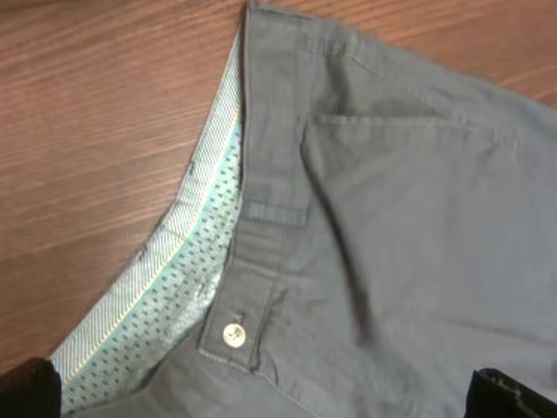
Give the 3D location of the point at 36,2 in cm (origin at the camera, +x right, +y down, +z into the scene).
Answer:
(-16.7, -14.3, 32.9)

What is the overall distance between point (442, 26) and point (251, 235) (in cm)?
24.1

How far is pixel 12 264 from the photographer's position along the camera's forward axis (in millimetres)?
306

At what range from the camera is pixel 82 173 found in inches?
12.79

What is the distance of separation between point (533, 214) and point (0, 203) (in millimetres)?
403

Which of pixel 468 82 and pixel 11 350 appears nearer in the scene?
pixel 11 350

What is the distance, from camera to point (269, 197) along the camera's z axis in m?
0.353

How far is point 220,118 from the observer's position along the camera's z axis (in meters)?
0.353

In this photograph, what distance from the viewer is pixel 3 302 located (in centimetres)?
30.2

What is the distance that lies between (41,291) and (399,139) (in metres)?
0.281

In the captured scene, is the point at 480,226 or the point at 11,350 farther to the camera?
the point at 480,226

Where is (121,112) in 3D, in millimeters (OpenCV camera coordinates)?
(-110, -67, 337)

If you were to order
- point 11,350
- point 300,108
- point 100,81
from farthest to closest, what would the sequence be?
point 300,108, point 100,81, point 11,350

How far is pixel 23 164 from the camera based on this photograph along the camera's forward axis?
0.317 meters

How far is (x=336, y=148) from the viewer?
0.371 meters

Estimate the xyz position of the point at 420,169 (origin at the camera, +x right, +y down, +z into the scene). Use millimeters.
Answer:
(111, -31, 385)

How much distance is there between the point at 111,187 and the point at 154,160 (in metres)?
0.035

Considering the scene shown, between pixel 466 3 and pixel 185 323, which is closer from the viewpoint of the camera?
pixel 185 323

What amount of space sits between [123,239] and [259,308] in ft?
0.343

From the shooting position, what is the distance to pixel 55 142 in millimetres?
324

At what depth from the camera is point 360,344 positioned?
1.157 ft

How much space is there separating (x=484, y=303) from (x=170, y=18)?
1.059 feet

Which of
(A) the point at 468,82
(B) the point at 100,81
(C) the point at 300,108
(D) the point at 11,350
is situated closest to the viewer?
(D) the point at 11,350
